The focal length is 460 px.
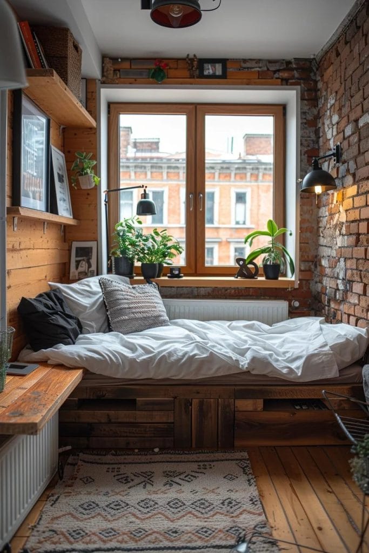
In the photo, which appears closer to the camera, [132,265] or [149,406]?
[149,406]

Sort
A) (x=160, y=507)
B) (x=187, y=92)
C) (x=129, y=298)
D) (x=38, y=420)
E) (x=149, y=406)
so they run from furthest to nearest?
(x=187, y=92), (x=129, y=298), (x=149, y=406), (x=160, y=507), (x=38, y=420)

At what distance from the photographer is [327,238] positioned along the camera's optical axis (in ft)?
11.8

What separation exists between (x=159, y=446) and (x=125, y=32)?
9.48 feet

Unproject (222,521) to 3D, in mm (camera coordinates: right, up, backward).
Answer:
(160, -1022, -1928)

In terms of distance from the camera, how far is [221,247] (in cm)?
415

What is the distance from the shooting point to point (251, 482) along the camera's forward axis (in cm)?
225

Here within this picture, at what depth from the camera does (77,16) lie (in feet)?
9.55

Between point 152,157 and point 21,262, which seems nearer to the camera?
point 21,262

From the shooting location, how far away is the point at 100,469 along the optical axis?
2375 mm

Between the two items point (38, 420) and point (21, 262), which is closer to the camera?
point (38, 420)

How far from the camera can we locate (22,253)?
2783 millimetres

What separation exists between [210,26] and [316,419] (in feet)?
9.02

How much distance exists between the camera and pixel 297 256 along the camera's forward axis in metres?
3.90

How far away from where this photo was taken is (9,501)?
175cm

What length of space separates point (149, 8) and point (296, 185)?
182cm

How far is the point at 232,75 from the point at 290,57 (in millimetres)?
501

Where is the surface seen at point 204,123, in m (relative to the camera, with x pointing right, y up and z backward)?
(0.18, 1.36, -4.11)

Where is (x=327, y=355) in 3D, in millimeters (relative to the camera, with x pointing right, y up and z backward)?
(797, -439, -2588)

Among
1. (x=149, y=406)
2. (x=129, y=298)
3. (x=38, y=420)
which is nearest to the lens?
(x=38, y=420)

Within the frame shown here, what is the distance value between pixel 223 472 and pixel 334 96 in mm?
2737

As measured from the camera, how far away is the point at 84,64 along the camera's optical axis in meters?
3.49

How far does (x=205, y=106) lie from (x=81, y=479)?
125 inches
